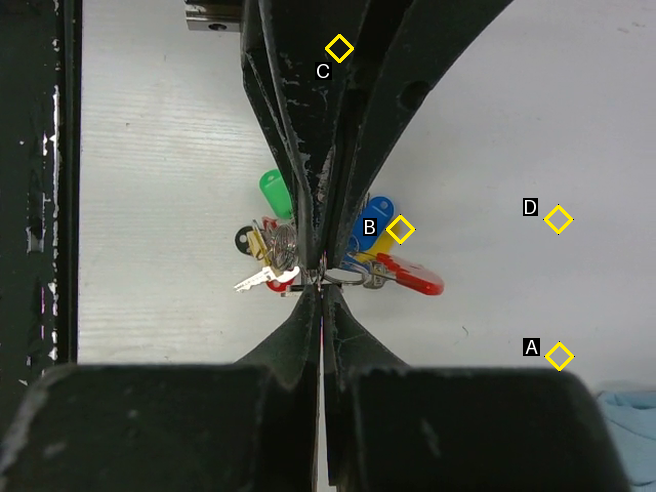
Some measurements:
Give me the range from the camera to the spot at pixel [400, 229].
32.1 centimeters.
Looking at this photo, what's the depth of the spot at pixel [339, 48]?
7.9 centimeters.
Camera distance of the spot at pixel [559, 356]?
34.5 centimeters.
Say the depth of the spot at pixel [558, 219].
34.1 centimeters.
